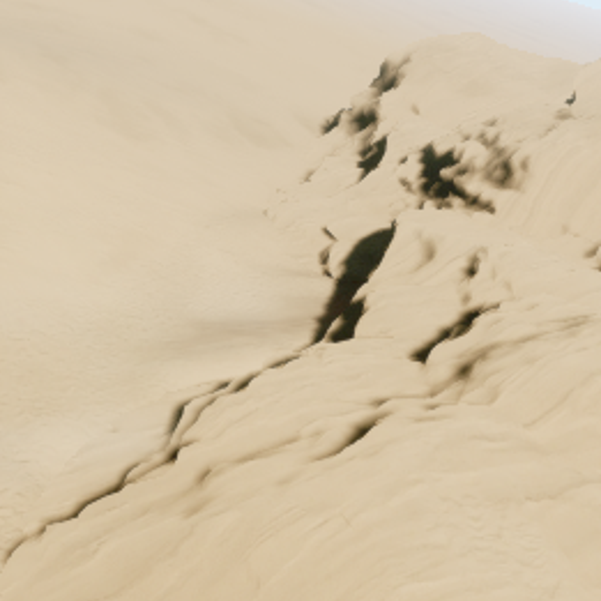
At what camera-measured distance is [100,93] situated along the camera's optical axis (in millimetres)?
57721

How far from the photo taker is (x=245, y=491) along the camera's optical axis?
23.7 m

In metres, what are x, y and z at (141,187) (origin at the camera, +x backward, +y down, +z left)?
(-48.96, -7.81, 10.98)

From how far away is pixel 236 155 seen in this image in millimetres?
63676

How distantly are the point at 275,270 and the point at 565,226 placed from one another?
17649 millimetres

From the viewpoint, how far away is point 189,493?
25.1 m

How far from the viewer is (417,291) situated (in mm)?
36573

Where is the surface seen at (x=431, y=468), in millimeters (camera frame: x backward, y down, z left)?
(-23129, 4897, -3774)

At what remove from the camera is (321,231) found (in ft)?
175

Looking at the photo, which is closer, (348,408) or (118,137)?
(348,408)

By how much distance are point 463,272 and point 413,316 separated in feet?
15.1

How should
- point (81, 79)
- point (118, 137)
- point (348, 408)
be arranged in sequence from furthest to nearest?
point (81, 79), point (118, 137), point (348, 408)

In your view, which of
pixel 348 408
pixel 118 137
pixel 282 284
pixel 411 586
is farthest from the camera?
pixel 118 137

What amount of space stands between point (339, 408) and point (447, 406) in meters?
3.93

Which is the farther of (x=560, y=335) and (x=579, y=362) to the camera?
(x=560, y=335)

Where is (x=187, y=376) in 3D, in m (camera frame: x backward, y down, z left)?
(-35.01, 3.48, 5.49)

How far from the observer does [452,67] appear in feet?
226

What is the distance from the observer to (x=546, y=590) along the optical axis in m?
21.5

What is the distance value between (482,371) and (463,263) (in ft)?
37.9

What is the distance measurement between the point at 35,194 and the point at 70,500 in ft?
69.3

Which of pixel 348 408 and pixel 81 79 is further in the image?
pixel 81 79

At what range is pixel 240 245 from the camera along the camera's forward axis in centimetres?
4959

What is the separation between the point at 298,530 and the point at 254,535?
1.41 metres
